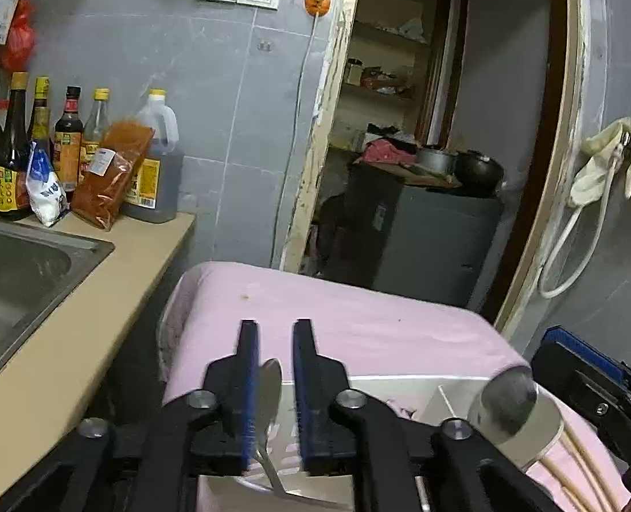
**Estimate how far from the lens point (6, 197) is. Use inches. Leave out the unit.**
16.7

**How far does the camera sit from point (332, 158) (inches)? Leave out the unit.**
79.1

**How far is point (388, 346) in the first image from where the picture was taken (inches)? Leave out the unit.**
16.4

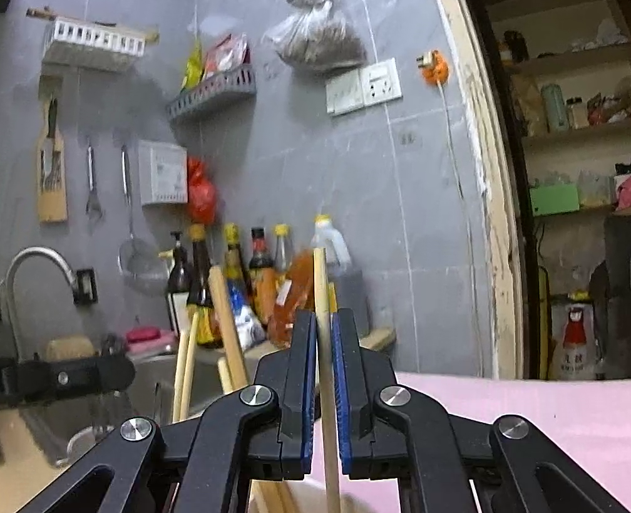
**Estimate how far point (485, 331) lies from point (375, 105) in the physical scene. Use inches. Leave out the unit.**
19.7

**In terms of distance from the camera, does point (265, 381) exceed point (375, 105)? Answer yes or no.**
No

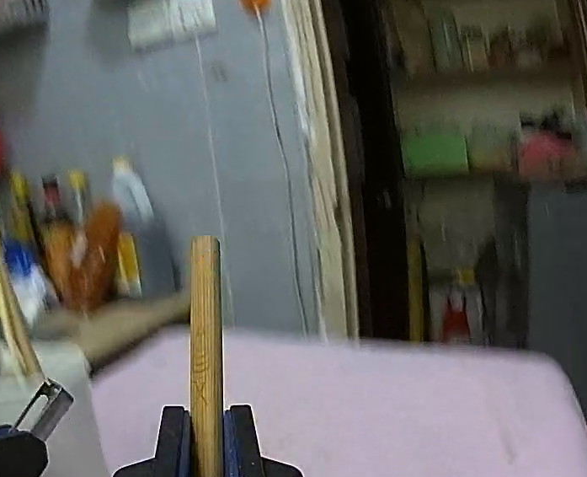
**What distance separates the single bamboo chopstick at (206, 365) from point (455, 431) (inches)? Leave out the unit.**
12.3

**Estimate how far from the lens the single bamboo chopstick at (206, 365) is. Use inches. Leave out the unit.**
4.8

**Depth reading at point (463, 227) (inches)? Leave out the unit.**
79.0

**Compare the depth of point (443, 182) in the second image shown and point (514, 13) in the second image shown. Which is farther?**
point (514, 13) in the second image shown

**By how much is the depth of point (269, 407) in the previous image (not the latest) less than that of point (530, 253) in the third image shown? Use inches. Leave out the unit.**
38.3

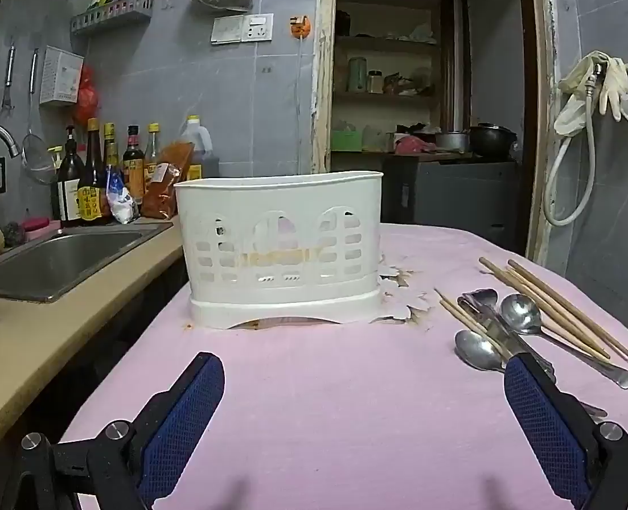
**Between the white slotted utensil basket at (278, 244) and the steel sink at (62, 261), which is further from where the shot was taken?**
steel sink

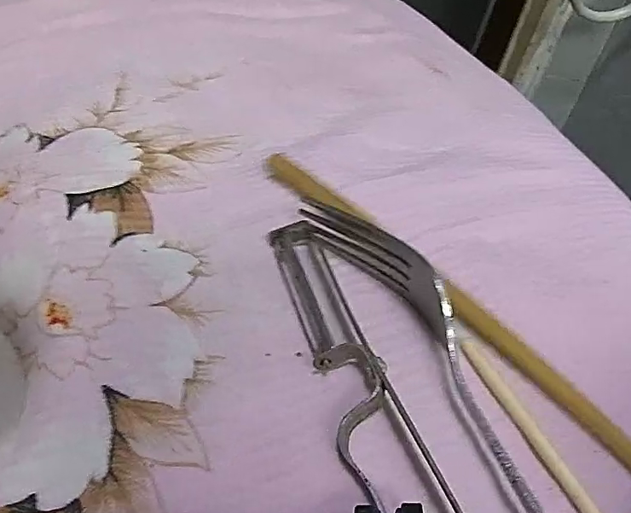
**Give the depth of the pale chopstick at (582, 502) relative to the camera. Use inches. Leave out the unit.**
4.7

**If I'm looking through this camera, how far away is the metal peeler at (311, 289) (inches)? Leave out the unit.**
6.4

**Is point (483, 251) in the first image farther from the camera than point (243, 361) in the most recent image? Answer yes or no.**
Yes

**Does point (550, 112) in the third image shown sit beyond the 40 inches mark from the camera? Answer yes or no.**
Yes

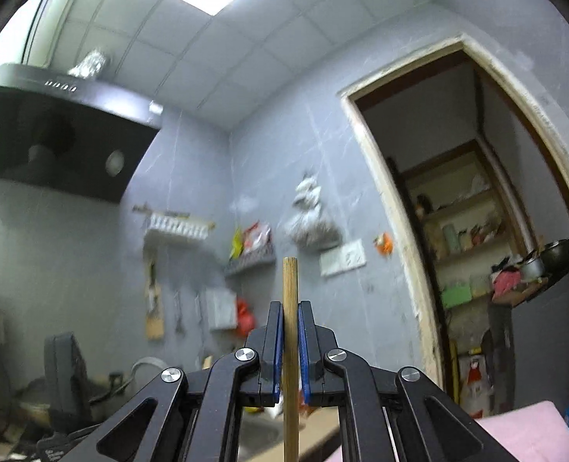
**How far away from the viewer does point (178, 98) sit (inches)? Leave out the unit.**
46.2

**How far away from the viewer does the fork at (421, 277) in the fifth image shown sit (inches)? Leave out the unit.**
6.5

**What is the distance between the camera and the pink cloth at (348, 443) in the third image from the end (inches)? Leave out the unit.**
6.6

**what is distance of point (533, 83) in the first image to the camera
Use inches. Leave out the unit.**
42.5

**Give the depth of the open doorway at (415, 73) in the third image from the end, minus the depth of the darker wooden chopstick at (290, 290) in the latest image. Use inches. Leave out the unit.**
74.9

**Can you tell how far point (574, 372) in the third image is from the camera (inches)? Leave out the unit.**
41.4

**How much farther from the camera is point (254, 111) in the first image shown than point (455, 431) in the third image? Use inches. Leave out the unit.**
11.4

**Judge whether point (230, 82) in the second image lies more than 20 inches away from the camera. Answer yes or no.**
Yes

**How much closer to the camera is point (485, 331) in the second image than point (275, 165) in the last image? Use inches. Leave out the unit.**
18.5

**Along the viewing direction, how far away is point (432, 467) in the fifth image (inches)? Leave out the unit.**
4.9

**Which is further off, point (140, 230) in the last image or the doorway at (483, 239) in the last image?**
doorway at (483, 239) in the last image

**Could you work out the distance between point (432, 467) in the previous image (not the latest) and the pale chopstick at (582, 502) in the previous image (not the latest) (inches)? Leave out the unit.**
1.8

